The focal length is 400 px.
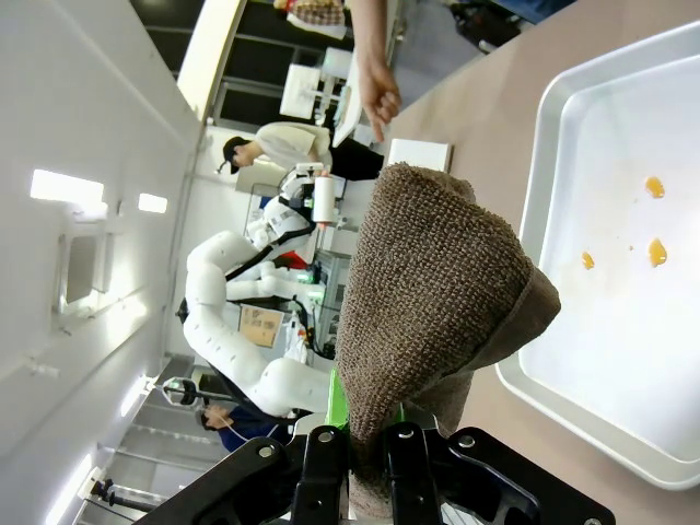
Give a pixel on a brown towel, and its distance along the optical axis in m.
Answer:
[438,284], 0.100 m

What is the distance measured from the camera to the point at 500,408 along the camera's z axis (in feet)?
1.445

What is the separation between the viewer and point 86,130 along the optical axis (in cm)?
224.5

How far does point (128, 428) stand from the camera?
3.725 metres

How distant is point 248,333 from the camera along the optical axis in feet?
10.686

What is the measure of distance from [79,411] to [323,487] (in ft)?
11.659

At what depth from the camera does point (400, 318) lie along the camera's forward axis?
0.343 ft

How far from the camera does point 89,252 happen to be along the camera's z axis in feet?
8.708

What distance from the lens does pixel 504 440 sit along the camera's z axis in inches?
16.36

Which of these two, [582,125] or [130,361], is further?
[130,361]

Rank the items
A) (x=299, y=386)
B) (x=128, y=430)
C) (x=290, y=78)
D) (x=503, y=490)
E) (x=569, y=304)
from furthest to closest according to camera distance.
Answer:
(x=290, y=78)
(x=128, y=430)
(x=299, y=386)
(x=569, y=304)
(x=503, y=490)

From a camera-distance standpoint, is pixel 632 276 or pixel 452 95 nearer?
pixel 632 276

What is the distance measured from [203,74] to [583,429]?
5721 millimetres

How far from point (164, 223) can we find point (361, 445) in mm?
5010

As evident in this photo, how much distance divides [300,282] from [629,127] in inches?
92.10

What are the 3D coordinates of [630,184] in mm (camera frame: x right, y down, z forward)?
(255, -79, 296)

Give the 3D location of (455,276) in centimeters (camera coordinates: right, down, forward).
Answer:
(2.6, 0.1, 9.8)

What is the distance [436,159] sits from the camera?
696 millimetres
